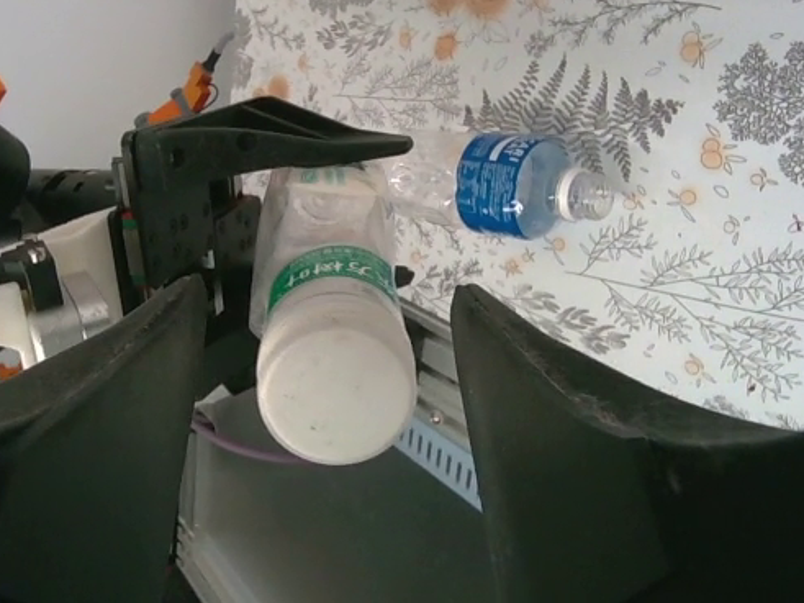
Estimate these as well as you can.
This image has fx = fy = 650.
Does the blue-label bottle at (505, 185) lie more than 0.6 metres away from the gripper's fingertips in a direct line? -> No.
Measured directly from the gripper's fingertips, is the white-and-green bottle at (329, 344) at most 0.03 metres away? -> Yes.
